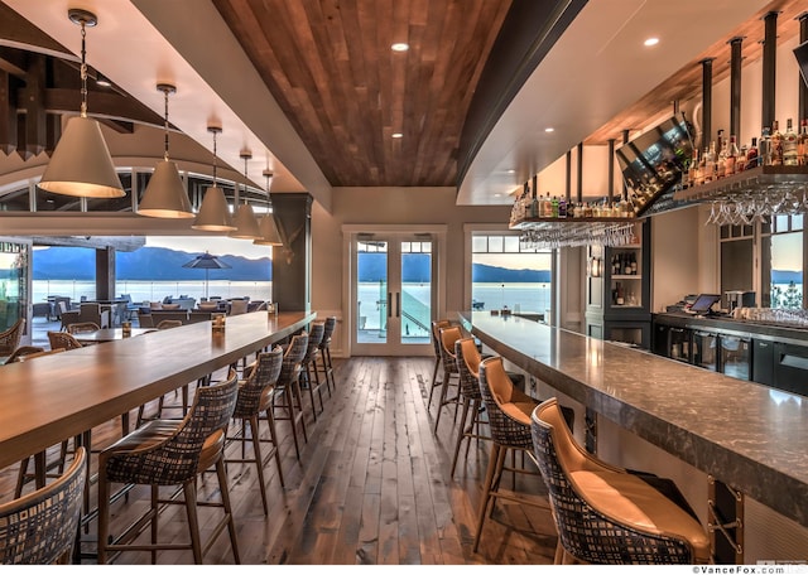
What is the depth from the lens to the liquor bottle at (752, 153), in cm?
271.4
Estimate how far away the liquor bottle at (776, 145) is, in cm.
254.1
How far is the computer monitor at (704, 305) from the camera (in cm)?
570.7
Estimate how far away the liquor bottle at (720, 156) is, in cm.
295.5
